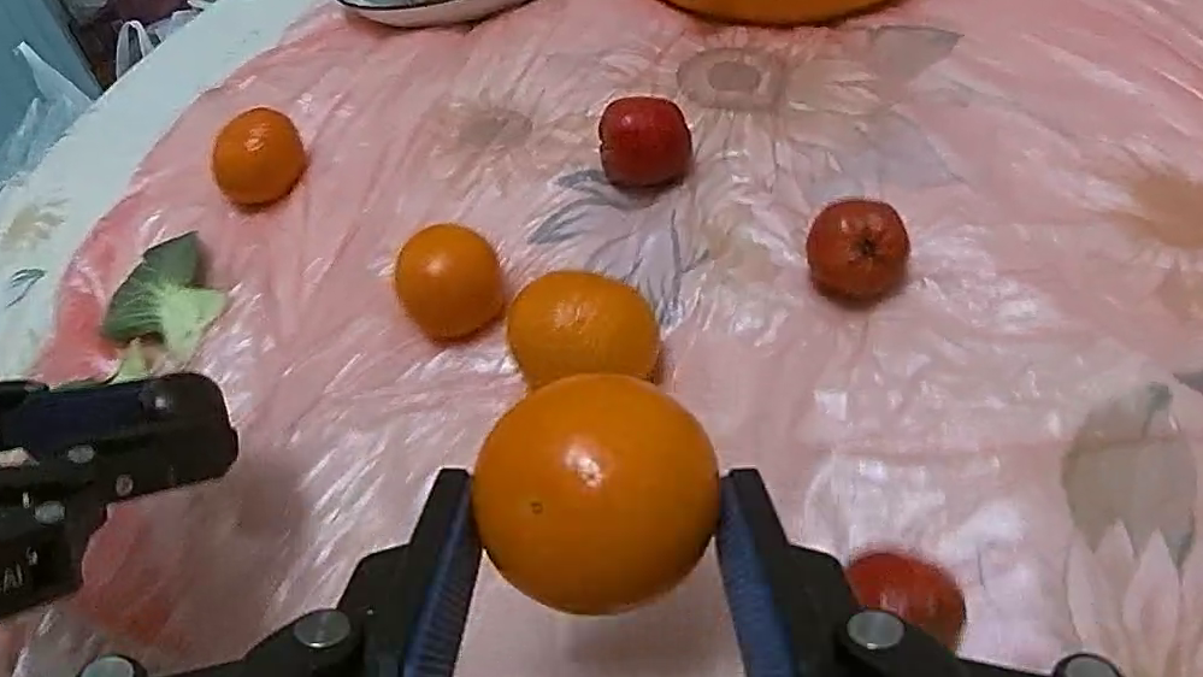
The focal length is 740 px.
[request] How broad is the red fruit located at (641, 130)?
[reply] 33mm
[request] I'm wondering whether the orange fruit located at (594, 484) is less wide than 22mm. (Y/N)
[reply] N
